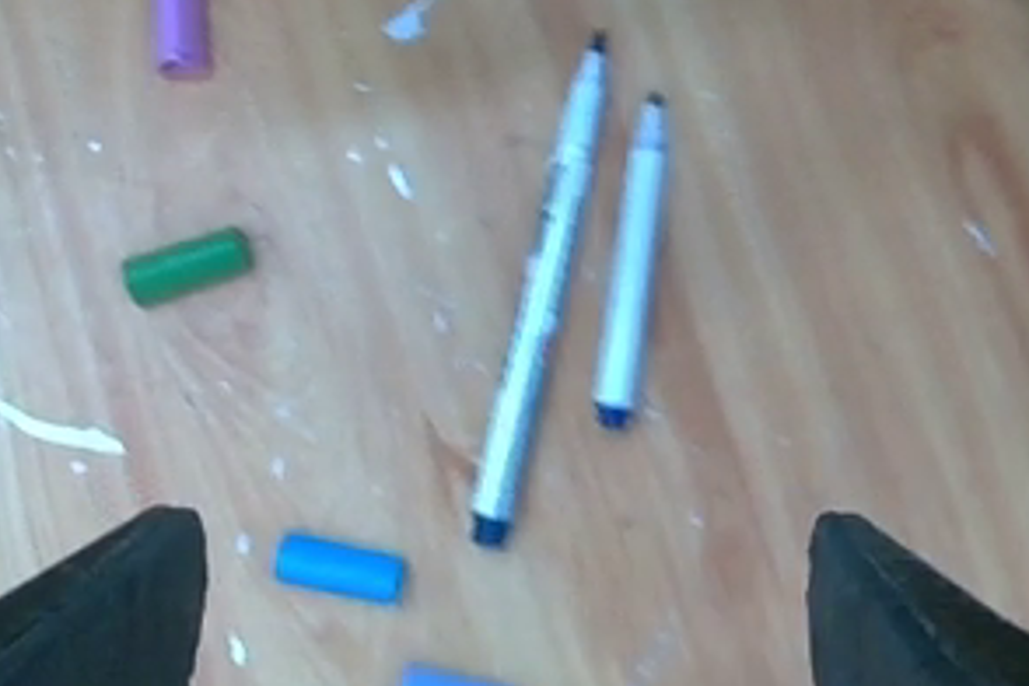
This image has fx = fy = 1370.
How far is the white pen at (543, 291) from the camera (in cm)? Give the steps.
Physical span ~ 13.5 cm
Opposite edges: (484, 545), (603, 38)
Apparent span = sqrt((603 - 484)**2 + (545 - 38)**2) = 521 px
Distance from the camera = focal length * physical span / apparent span = 1370 * 13.5 / 521 = 35.5 cm
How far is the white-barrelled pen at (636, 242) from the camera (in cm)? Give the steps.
Physical span ~ 8.7 cm
Opposite edges: (612, 428), (656, 95)
Apparent span = sqrt((656 - 612)**2 + (428 - 95)**2) = 336 px
Distance from the camera = focal length * physical span / apparent span = 1370 * 8.7 / 336 = 35.5 cm
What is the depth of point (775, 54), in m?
0.361
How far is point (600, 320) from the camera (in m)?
0.353
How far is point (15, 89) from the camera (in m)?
0.350
